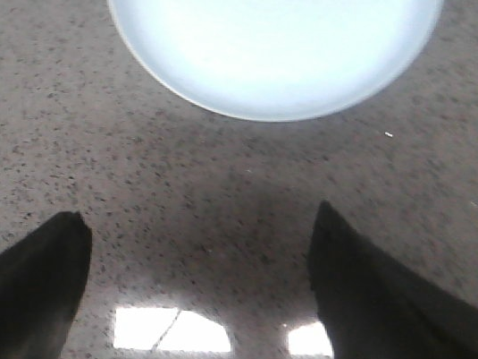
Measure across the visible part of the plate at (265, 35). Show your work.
Real size ≈ 16.4 cm
Edges: (121, 35), (429, 35)
Size in pixels = 429 − 121 = 308 px
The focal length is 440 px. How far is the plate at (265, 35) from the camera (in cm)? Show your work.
Distance = focal length × real size / size in pixels = 440 × 16.4 / 308 = 23.4 cm
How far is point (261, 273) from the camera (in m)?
0.226
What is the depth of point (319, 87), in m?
0.245
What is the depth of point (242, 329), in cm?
22.1
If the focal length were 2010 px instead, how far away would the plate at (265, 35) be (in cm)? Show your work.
Distance = focal length × real size / size in pixels = 2010 × 16.4 / 308 = 107.0 cm
